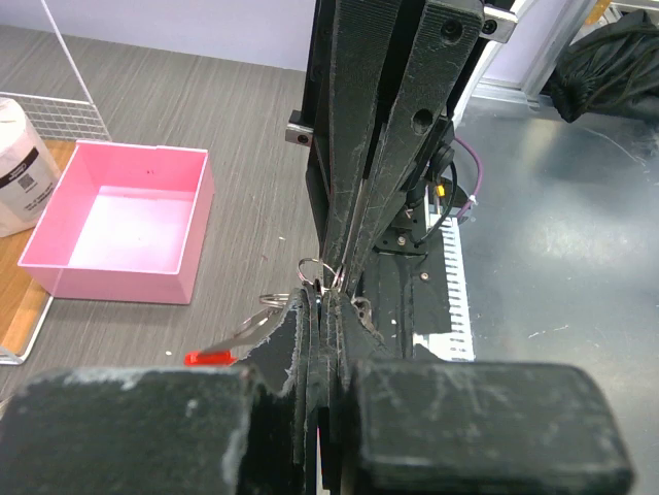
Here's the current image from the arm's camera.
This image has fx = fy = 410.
What's the distance from my viewpoint to the surface at column 53, row 282 in mm? A rough figure will do. Use a full sentence.
Measured from the camera, the surface at column 53, row 282 is 401 mm away.
What's the range from the camera to the surface at column 139, row 156 in mm? A rough figure will do. Use a full sentence.
The surface at column 139, row 156 sits 476 mm from the camera.
Check which of the surface at column 517, row 303 and the surface at column 41, row 81 is farther from the camera. Use a full sentence.
For the surface at column 517, row 303 versus the surface at column 41, row 81, the deeper object is the surface at column 41, row 81.
Straight-line distance, the surface at column 139, row 156 to the surface at column 41, row 81 in mm? A rough figure will do. Use a full sentence.
The vector from the surface at column 139, row 156 to the surface at column 41, row 81 has a length of 299 mm.
between the surface at column 39, row 329 and the surface at column 130, row 189 which is further from camera
Use a full sentence.
Measured from the camera, the farther of the surface at column 39, row 329 and the surface at column 130, row 189 is the surface at column 130, row 189.
